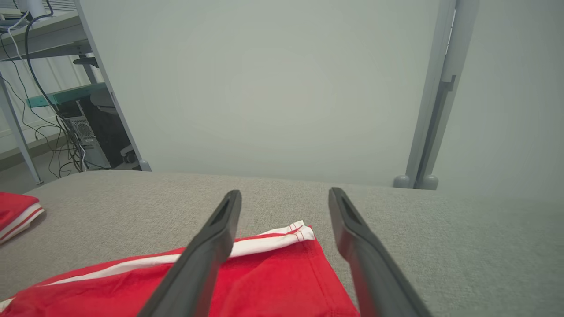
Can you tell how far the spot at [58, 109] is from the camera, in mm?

1122mm.

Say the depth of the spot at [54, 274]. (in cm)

23.1cm.

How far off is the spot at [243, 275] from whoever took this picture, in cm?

20.9cm.

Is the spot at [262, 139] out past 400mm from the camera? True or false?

True.

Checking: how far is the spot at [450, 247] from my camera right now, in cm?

23.0cm.

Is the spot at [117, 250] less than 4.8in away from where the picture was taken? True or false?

False.

